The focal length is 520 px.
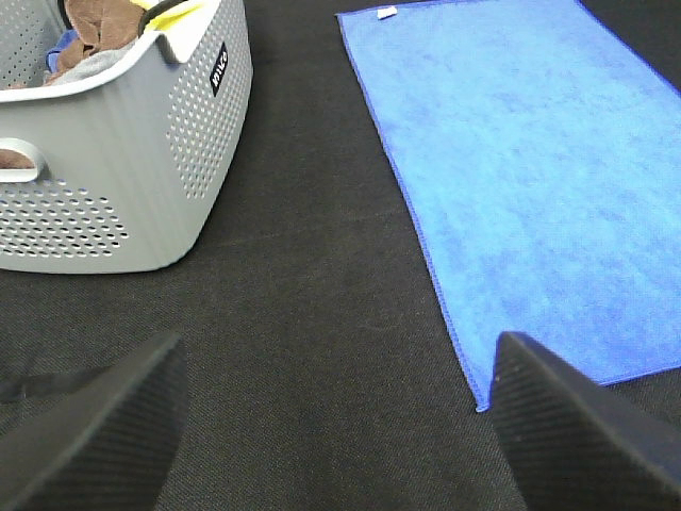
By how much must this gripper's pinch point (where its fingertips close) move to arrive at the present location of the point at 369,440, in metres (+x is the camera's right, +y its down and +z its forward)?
(0.021, 0.107, 0.231)

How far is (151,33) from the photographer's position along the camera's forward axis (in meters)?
0.36

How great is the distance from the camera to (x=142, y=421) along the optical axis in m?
0.10

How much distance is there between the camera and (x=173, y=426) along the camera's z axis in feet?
0.36

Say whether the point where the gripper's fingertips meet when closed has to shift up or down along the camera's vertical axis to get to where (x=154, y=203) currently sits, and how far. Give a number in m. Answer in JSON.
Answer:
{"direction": "up", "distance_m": 0.053}

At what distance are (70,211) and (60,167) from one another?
0.04 m

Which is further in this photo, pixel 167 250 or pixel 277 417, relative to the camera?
pixel 167 250

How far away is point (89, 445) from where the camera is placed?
3.01 inches

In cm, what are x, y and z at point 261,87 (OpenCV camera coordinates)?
(-9.1, -17.1, 62.2)

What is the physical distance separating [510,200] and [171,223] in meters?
0.30

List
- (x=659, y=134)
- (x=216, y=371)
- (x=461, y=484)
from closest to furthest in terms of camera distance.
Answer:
(x=461, y=484) < (x=216, y=371) < (x=659, y=134)

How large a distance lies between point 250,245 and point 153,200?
100mm

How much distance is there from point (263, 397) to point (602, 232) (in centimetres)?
32.0

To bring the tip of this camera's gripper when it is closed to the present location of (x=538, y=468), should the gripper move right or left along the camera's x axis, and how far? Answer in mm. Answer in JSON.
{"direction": "right", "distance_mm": 37}

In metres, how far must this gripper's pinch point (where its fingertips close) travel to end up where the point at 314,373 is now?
0.27

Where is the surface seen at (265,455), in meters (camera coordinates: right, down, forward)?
(-0.048, 0.146, 0.347)

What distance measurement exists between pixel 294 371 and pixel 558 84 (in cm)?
44.9

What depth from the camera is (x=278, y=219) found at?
1.588 ft

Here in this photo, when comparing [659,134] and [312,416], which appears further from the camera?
[659,134]

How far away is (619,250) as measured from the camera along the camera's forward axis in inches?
17.67

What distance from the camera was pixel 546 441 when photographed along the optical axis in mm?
95

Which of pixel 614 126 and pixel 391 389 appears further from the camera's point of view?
pixel 614 126

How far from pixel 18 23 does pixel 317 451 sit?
21.27 inches

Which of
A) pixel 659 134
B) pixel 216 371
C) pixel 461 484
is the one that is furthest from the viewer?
pixel 659 134

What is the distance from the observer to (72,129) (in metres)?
0.33

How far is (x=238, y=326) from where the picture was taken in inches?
16.21

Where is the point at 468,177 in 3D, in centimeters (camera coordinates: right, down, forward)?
(12.7, -5.4, 51.3)
